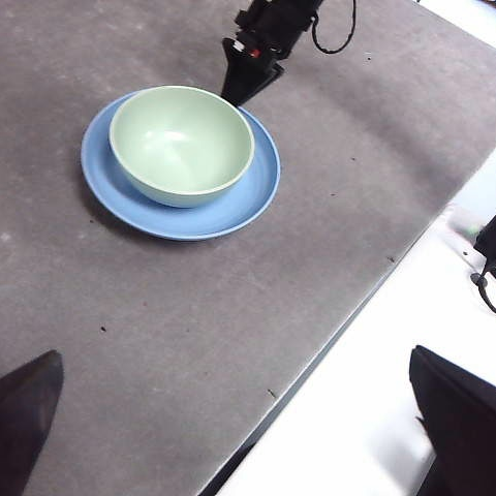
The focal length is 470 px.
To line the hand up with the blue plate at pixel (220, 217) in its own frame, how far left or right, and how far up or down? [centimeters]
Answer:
Left: 2.0 cm; down: 7.3 cm
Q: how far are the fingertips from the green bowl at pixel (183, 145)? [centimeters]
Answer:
44.7 cm
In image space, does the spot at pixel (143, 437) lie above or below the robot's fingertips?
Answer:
Below
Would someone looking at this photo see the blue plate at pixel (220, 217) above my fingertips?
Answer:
Yes
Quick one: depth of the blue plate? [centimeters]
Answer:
50.2 cm
